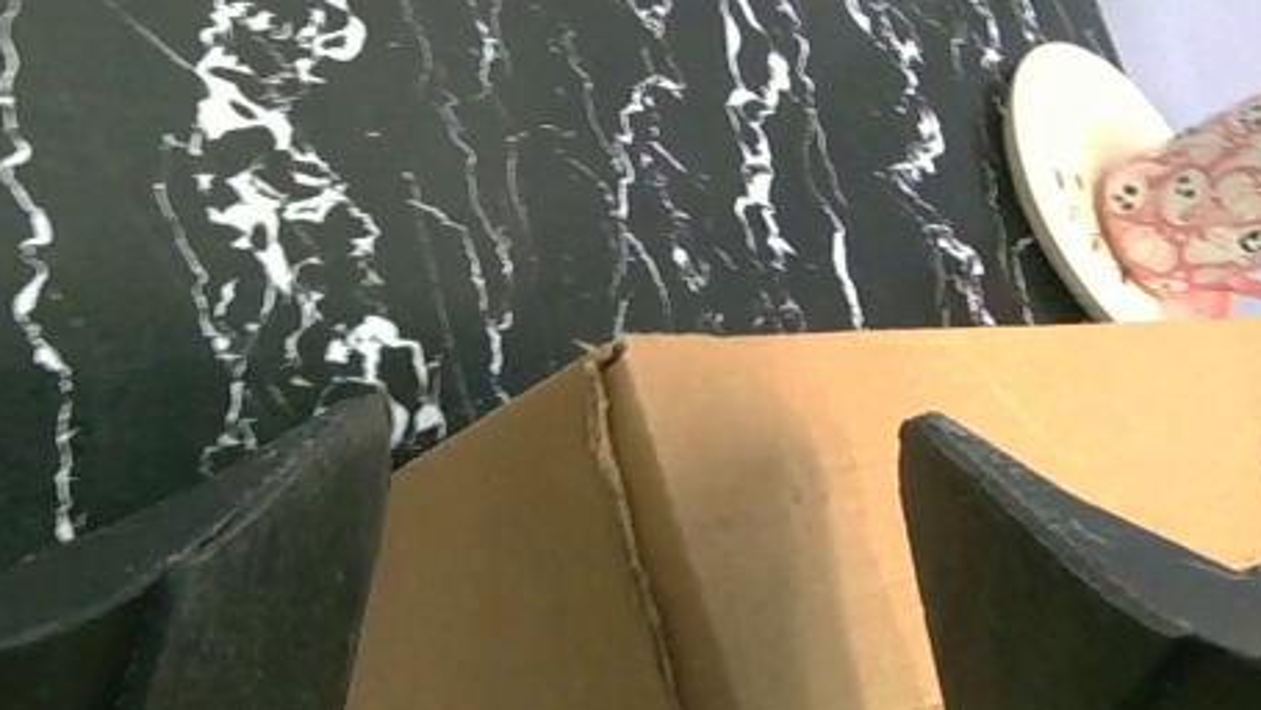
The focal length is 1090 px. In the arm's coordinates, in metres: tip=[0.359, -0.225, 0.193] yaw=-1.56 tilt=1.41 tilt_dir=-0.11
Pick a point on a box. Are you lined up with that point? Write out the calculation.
Box: at (647, 630)
Spot straight below the gripper: (613, 449)
Error right in the picture ≈ 0.010 m
Error up in the picture ≈ -0.024 m
Picture right, in the arm's axes = (cos(yaw), sin(yaw)) = (cos(-1.56), sin(-1.56)) = (0.011, -1.000)
Picture up, in the arm's axes = (-sin(yaw), cos(yaw)) = (1.000, 0.011)
Move = error right * picture right + error up * picture up = 0.010 * (0.011, -1.000) + (-0.024) * (1.000, 0.011) = (-0.024, -0.010) m
New position = tip + move = (0.359, -0.225) + (-0.024, -0.010) = (0.335, -0.235) m
Length of the move = sqrt((-0.024)^2 + (-0.010)^2) = 0.026 m
Lined up (within 0.02 m)? 0.026 >= 0.02, so no
